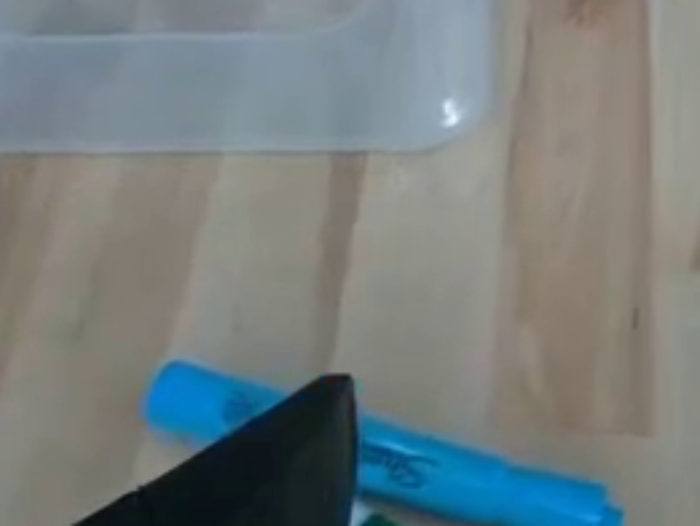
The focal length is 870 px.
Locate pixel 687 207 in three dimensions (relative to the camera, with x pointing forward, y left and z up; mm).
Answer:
(242, -98, 16)

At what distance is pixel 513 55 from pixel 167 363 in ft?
0.471

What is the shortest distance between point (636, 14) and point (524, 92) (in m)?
0.050

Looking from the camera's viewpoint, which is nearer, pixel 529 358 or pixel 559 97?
pixel 529 358

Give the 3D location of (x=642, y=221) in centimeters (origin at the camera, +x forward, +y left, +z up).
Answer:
(24.4, -8.4, 1.2)

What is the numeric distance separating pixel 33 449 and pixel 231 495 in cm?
19.0

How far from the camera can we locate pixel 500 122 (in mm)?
270

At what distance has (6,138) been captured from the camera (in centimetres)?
29.3

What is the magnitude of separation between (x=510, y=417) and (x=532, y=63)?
0.393 feet

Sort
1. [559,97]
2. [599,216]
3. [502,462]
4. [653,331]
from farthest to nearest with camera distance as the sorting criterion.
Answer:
1. [559,97]
2. [599,216]
3. [653,331]
4. [502,462]

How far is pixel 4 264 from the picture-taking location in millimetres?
282

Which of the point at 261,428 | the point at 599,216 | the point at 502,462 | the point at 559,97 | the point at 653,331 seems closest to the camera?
the point at 261,428

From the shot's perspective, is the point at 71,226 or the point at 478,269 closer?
the point at 478,269

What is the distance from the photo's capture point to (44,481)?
24.4 centimetres

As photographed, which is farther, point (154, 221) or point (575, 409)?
point (154, 221)

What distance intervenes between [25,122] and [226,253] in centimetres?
7.2

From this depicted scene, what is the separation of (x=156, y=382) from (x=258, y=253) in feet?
0.165

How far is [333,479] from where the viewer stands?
96 mm

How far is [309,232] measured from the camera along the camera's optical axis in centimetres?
26.5

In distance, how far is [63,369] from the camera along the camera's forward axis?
26.0 cm

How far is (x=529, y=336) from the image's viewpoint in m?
0.234

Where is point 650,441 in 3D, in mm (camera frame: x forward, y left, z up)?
(213, -76, -46)

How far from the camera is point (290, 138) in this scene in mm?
273
